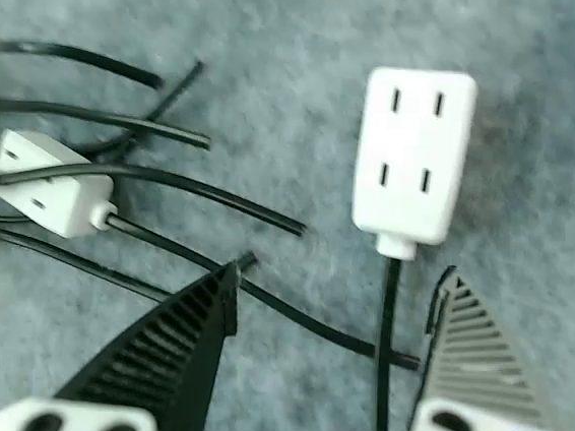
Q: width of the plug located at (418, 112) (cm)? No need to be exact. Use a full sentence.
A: The breadth of the plug located at (418, 112) is about 3 cm.
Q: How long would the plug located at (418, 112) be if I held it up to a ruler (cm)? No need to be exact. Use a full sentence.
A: Measured end to end, the plug located at (418, 112) is approximately 6 cm.
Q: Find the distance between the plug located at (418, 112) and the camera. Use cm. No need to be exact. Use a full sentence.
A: Measured from the camera, the plug located at (418, 112) is 13 cm away.
